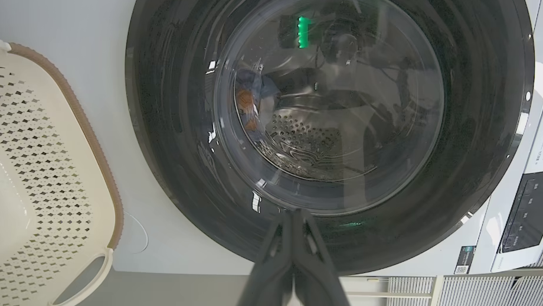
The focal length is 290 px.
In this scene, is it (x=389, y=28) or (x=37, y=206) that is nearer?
(x=389, y=28)

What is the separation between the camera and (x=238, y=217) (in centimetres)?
41.0

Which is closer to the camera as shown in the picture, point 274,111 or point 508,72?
point 508,72

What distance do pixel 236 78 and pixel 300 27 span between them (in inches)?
3.98

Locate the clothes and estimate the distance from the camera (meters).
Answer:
(248,100), 0.397 meters

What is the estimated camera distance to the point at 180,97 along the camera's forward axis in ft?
1.17

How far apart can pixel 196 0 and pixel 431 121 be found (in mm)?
301

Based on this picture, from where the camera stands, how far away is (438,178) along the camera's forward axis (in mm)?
338

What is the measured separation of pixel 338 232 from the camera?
39.7 cm

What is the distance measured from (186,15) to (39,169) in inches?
12.77

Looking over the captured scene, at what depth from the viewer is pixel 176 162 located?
0.39m

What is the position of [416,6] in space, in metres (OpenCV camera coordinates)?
(0.152, -0.154, 0.292)

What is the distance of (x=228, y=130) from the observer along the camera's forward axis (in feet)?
1.35

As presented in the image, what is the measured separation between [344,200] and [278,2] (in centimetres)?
26.8

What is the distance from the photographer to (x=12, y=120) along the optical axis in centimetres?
40.8

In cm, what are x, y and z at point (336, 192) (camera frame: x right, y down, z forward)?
(9.5, 5.8, 41.5)

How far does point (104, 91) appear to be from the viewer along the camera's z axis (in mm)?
408
